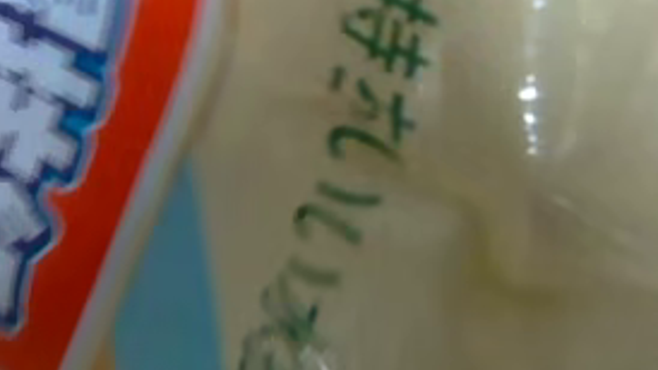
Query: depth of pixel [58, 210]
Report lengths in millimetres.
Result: The camera is 74 millimetres from pixel [58, 210].
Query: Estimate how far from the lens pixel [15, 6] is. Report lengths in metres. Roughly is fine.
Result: Roughly 0.07 metres.
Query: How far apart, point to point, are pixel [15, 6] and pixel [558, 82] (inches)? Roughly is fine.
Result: Approximately 2 inches.
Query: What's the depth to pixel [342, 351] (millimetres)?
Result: 61 millimetres or so.
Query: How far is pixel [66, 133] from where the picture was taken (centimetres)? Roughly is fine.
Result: Somewhere near 7 centimetres.
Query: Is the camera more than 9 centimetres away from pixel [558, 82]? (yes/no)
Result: No.
